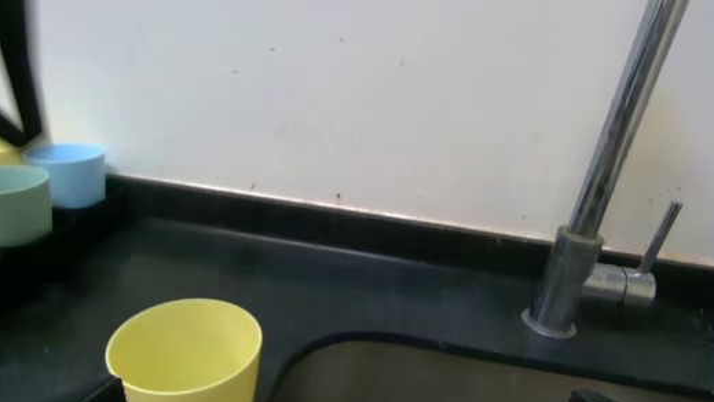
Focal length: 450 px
(1) In a mirrored copy of this image, which would be further left, the faucet or the yellow cup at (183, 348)?
Solution: The faucet
(2) With x counting up from the image's left edge, would assigning the yellow cup's x to the faucet by mistake give an x that is too small or too large?
Solution: Too small
(3) A laser rangefinder at the camera fires one pulse that strikes both the faucet and the yellow cup. Does the reflection off the faucet come back later?
Solution: Yes
(4) If a flash went off at the camera, which object would its light reach first, the faucet or the yellow cup?
Solution: The yellow cup
